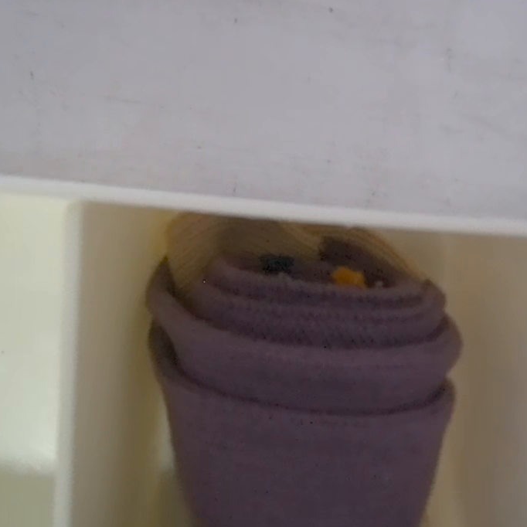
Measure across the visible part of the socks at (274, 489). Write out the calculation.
True size ≈ 4.0 cm
Edge pixels: (178, 489), (430, 489)
Apparent size = 430 − 178 = 252 px
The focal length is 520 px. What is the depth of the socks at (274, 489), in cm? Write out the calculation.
Depth = focal length × true size / apparent size = 520 × 4.0 / 252 = 8.3 cm
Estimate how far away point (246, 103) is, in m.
0.129
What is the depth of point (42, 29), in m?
0.125
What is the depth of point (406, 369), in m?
0.079
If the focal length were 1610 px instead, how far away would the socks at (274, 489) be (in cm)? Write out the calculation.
Depth = focal length × true size / apparent size = 1610 × 4.0 / 252 = 25.6 cm
